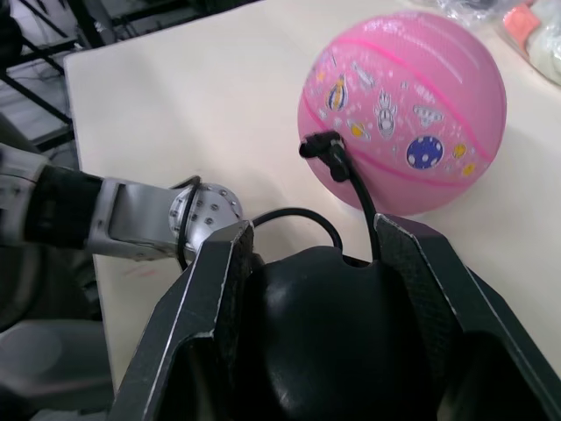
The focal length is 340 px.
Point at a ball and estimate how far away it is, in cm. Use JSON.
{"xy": [409, 88], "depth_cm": 23.4}
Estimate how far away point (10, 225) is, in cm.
22.2
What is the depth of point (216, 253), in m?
0.08
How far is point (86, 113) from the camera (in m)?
0.52
